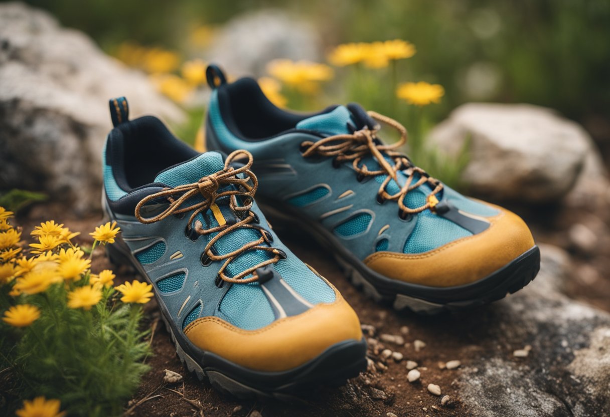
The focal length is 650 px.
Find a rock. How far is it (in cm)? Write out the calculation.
Position in the image: (515, 151)
Edge pixels: (432, 131), (584, 165)
Span in the image = √((584 - 432)² + (165 - 131)²) = 156 px
True span ≈ 16.4 cm
Distance from the camera = focal length × true span / span in the image = 650 × 16.4 / 156 = 68.3 cm
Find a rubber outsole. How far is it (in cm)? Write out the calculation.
Position in the image: (410, 290)
Edge pixels: (259, 205), (517, 290)
Span in the image = √((517 - 259)² + (290 - 205)²) = 272 px
True span ≈ 19.1 cm
Distance from the camera = focal length × true span / span in the image = 650 × 19.1 / 272 = 45.6 cm
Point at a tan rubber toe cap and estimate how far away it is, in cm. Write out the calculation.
Position in the image: (278, 337)
Edge pixels: (195, 345), (360, 328)
Span in the image = √((360 - 195)² + (345 - 328)²) = 166 px
True span ≈ 9.5 cm
Distance from the camera = focal length × true span / span in the image = 650 × 9.5 / 166 = 37.2 cm
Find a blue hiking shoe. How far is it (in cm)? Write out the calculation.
Position in the image: (371, 202)
Edge pixels: (210, 100), (515, 290)
Span in the image = √((515 - 210)² + (290 - 100)²) = 359 px
True span ≈ 26.7 cm
Distance from the camera = focal length × true span / span in the image = 650 × 26.7 / 359 = 48.3 cm
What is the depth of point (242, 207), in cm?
42.4
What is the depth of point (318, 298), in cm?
39.1
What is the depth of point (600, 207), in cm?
79.4
